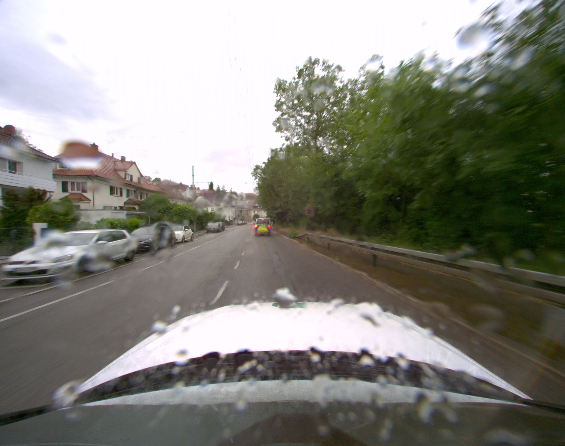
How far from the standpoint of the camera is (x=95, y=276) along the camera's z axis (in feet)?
22.7

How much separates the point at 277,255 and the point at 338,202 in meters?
6.93

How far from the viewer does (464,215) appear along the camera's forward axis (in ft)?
20.9

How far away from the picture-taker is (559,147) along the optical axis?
4.46m

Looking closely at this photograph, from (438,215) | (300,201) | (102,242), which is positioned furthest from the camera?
(300,201)

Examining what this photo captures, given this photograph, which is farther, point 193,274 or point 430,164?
point 193,274

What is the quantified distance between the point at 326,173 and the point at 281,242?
18.9ft

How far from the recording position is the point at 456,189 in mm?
6447

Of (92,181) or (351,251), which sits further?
(92,181)

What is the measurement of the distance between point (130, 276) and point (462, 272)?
823 cm

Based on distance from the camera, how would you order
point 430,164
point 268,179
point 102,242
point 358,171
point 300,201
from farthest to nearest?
point 268,179 > point 300,201 > point 358,171 > point 102,242 > point 430,164

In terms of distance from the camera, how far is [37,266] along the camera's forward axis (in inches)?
233

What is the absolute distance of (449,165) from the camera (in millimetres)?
5900

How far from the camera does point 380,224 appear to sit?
11.2 m

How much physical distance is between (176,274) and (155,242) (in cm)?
733

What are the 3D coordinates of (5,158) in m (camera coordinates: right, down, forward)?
(-21.53, -4.77, 16.23)

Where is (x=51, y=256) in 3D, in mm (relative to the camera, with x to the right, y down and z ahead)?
(-6867, 1009, 6177)

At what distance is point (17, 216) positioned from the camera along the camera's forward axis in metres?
11.7

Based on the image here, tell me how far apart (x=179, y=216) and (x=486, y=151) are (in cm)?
3070

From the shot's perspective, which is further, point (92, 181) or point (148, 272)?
point (92, 181)

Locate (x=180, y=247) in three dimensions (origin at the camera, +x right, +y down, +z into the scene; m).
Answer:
(-6.98, 1.71, 13.97)

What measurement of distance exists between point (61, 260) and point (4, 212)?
10.3 metres

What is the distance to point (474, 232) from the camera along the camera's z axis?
20.4ft
